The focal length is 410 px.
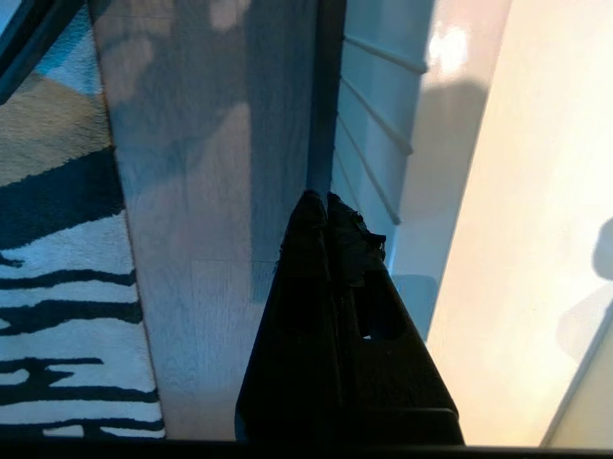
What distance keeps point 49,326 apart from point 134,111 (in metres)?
0.381

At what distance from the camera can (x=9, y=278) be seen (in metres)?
0.582

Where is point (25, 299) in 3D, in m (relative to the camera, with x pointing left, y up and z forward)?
(0.430, -0.107, 0.600)

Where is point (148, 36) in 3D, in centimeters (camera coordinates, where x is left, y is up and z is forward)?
(18.1, 22.2, 45.8)

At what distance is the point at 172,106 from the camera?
49.6cm

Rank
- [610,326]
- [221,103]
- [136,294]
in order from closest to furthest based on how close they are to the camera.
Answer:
1. [610,326]
2. [221,103]
3. [136,294]

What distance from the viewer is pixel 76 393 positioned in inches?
27.30

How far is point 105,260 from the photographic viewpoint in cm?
58.3

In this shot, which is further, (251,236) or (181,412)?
(181,412)

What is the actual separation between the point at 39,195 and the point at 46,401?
1.313 feet

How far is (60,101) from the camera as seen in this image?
1.579ft

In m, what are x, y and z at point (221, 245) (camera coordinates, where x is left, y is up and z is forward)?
(0.124, -0.023, 0.590)

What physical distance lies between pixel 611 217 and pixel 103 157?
52.4 centimetres

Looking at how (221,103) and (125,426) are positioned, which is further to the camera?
(125,426)

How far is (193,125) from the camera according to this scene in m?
0.508

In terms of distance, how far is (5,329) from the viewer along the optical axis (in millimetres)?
621

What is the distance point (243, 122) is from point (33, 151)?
0.895 feet

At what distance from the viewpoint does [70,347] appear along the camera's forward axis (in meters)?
0.647

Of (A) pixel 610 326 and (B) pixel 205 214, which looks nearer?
(A) pixel 610 326

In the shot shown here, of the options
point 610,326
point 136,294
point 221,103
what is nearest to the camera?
point 610,326

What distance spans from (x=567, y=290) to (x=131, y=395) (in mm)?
691

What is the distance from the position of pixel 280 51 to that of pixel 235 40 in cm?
5.3

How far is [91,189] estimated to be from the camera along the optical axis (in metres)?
0.533
